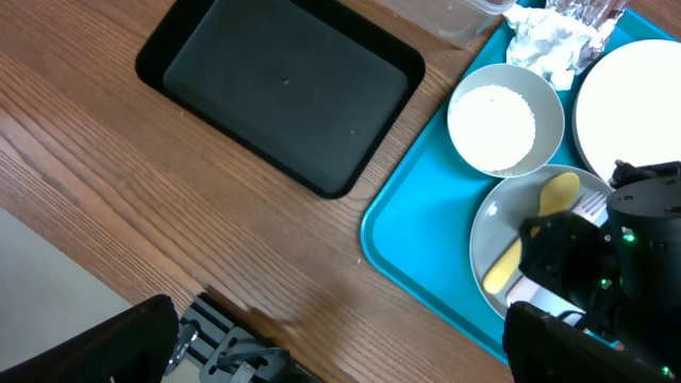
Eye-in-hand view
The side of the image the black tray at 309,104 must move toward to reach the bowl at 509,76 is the right.
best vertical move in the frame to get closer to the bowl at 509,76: up
